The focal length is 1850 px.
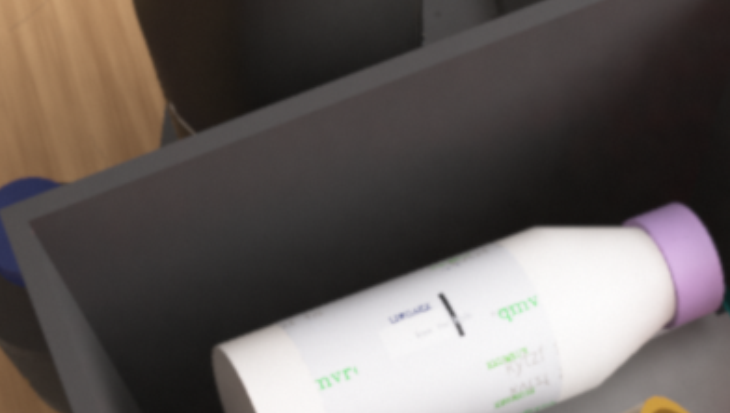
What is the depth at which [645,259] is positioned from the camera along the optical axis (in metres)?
0.460

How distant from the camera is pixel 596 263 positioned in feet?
1.484

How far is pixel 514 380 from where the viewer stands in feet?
1.453

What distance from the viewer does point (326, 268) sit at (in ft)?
1.738

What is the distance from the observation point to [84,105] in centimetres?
68.3

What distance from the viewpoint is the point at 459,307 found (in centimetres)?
44.1

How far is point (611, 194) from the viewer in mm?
569

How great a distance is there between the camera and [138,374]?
54.6cm

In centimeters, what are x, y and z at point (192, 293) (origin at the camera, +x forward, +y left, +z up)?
(50.6, 4.7, -2.4)

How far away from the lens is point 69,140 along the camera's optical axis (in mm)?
678
